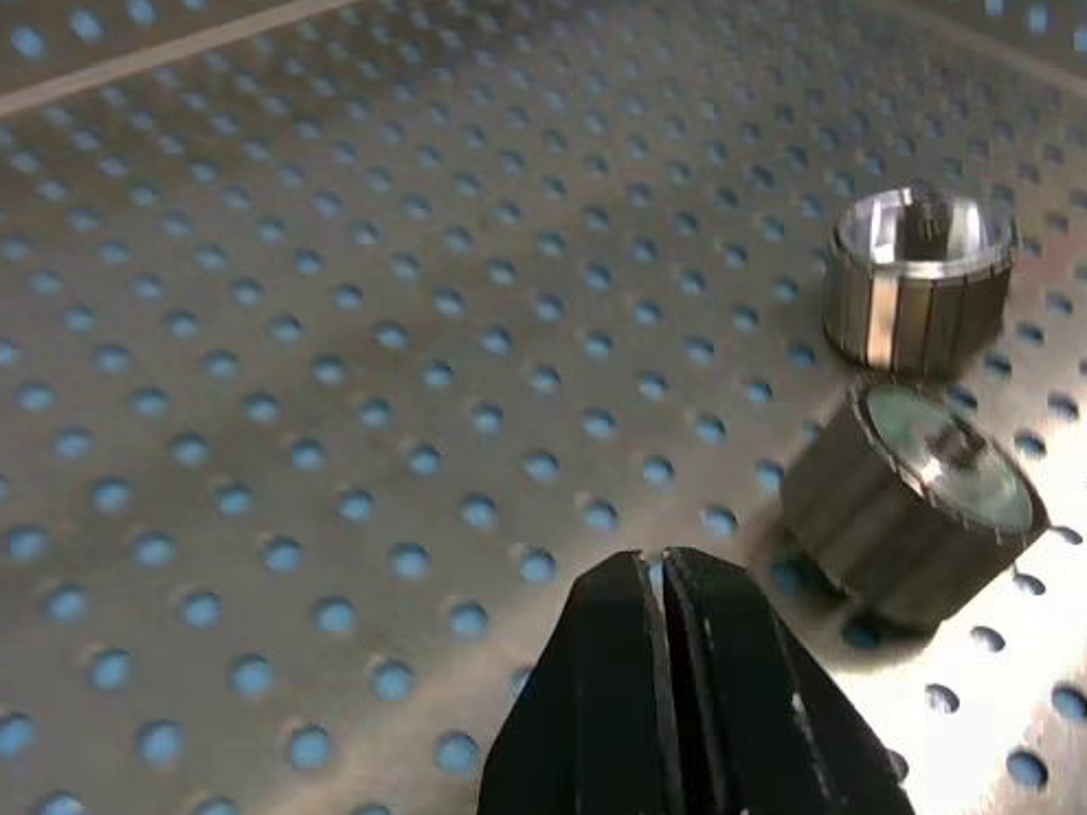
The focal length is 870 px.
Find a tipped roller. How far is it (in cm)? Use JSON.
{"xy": [916, 504], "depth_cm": 13.0}
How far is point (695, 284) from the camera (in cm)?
19.7
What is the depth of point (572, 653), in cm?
6.4
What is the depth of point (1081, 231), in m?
0.22
